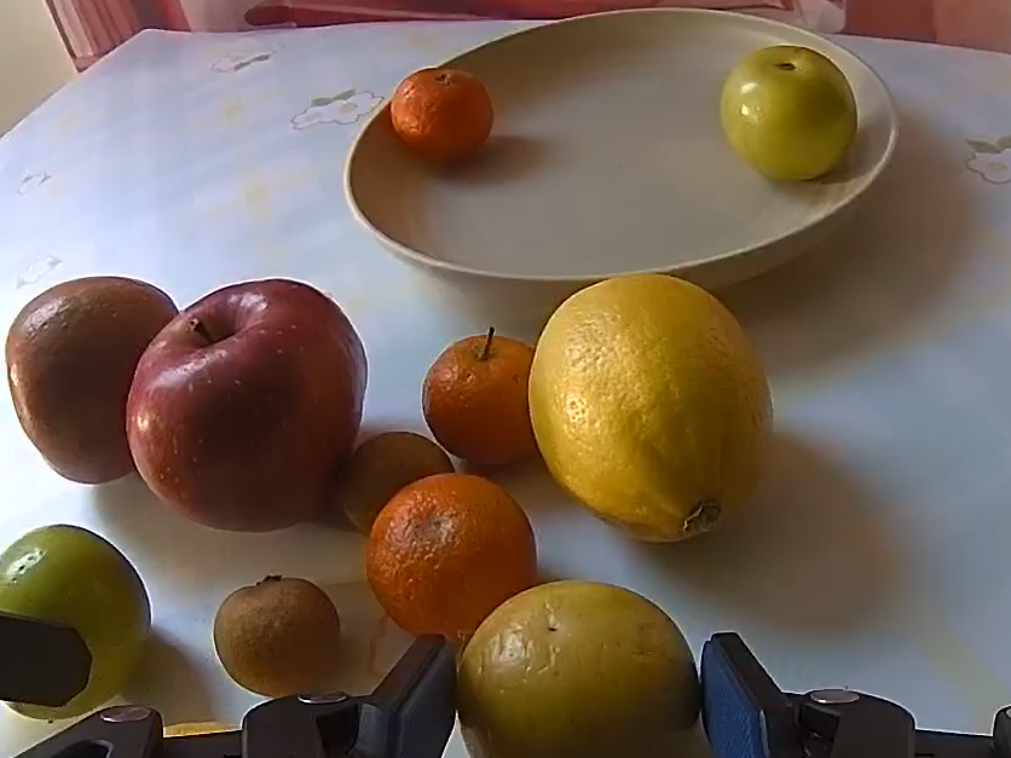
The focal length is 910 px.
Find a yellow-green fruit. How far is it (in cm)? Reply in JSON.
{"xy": [576, 696], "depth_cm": 12.7}
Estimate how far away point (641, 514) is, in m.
0.188
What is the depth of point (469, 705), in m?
0.134
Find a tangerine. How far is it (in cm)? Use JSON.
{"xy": [449, 554], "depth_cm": 18.9}
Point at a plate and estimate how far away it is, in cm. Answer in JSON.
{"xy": [622, 207], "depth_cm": 30.3}
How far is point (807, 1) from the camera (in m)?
0.496
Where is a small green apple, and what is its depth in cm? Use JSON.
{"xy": [787, 110], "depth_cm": 27.3}
